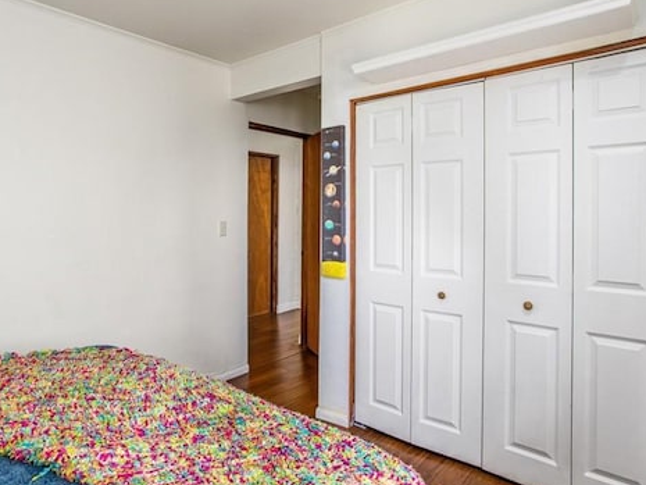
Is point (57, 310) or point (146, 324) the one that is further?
point (146, 324)

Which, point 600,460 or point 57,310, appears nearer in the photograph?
point 600,460

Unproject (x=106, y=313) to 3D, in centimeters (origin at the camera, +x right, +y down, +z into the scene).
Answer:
(-138, 45, 270)

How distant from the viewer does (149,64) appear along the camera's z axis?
2.88 meters

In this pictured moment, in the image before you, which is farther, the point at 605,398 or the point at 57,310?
the point at 57,310

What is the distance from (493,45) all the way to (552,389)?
1.61 meters

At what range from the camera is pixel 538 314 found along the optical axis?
212 cm

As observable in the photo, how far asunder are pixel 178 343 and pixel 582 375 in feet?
8.14

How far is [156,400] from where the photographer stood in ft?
4.64

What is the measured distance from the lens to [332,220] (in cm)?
278

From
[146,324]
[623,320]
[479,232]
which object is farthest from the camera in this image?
[146,324]

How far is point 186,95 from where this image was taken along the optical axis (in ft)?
10.3

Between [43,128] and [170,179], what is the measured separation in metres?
0.86

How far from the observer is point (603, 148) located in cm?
192

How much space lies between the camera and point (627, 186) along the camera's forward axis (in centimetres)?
187

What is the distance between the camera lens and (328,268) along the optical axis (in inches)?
112

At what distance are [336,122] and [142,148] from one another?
1316 millimetres

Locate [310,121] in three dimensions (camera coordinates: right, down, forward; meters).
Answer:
(-0.14, -1.24, 4.42)

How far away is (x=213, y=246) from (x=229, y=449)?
235 cm

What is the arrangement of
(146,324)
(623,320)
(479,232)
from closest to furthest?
(623,320) → (479,232) → (146,324)

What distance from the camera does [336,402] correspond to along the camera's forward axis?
2.85m

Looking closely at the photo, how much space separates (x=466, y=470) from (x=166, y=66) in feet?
10.2

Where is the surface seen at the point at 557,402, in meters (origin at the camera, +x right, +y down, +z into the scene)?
(1.07, 0.73, 2.08)
